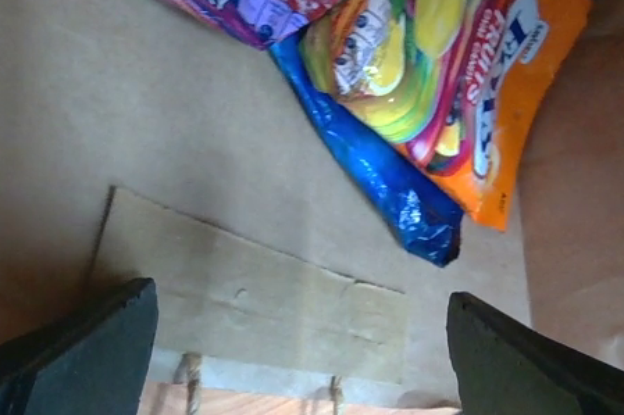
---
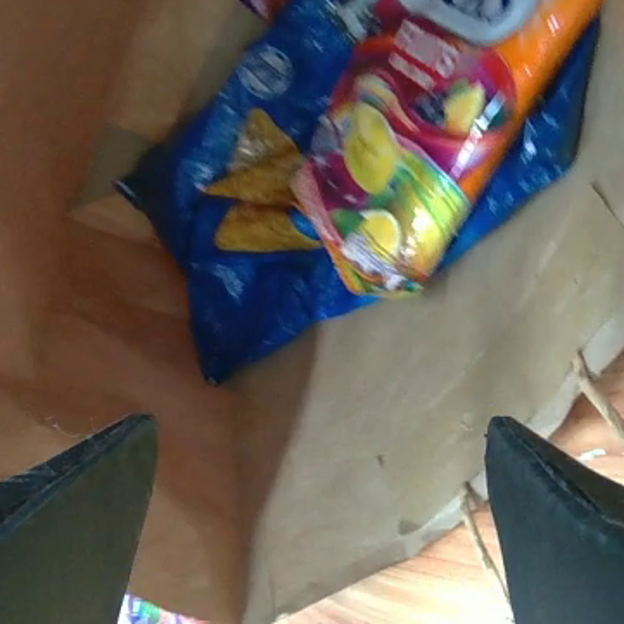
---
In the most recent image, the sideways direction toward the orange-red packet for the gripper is right.
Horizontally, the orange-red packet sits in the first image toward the right.
